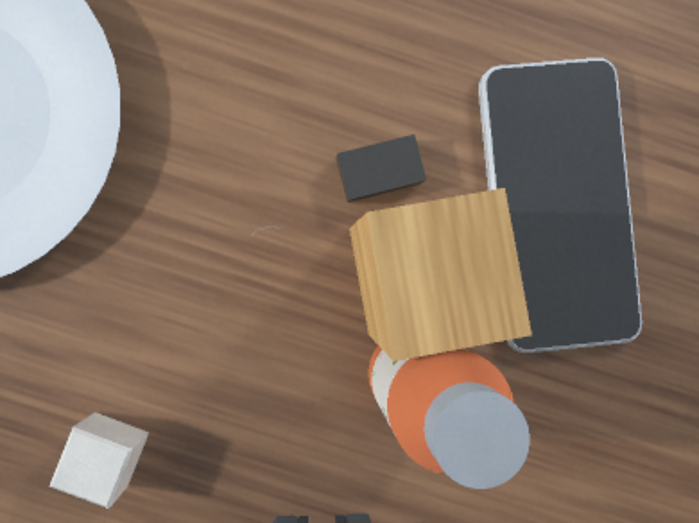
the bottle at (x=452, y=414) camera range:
17.2 centimetres.
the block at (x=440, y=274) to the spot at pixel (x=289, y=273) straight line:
9.9 centimetres.
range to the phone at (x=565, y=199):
28.0 centimetres.
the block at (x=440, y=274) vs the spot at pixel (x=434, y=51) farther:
The spot at pixel (x=434, y=51).
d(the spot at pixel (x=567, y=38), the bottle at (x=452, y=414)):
21.5 centimetres.
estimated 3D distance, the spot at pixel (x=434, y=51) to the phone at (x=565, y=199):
9.9 centimetres.
